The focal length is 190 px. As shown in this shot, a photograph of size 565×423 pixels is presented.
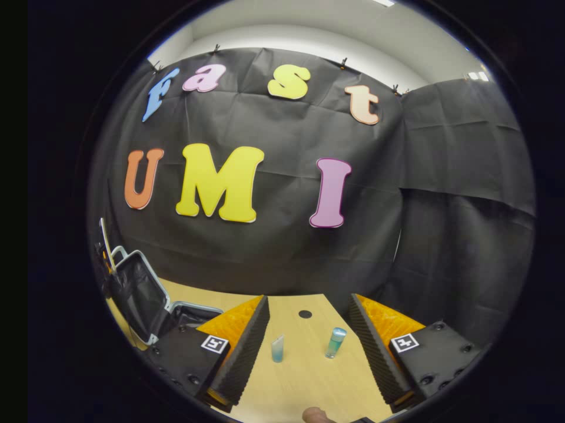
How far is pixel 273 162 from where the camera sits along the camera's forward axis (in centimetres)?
73.6

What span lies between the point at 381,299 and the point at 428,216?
0.599 m

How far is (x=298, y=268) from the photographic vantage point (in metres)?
0.800

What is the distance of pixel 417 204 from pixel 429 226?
15.0 centimetres

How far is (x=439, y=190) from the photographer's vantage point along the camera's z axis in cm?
68.6

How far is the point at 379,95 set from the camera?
2.667 feet

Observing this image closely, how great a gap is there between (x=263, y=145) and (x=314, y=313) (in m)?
0.797

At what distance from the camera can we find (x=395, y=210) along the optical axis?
892 millimetres

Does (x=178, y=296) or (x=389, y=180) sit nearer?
(x=178, y=296)

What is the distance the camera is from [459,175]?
581mm

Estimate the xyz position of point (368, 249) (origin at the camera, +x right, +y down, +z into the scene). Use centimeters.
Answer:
(42.4, 20.7, 87.0)

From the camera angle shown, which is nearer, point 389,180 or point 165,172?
point 165,172

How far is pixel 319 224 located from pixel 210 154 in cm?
53.9

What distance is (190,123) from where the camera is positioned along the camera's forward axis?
683 mm

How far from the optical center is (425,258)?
72.9 cm

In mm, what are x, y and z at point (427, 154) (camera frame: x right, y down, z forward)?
(718, -357, 747)

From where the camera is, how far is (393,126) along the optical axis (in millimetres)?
837

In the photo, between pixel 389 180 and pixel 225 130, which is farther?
pixel 389 180

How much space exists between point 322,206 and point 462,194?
647 millimetres

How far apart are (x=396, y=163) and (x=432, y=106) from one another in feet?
1.594

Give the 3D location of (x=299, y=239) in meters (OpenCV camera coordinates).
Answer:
(0.069, 0.128, 0.785)
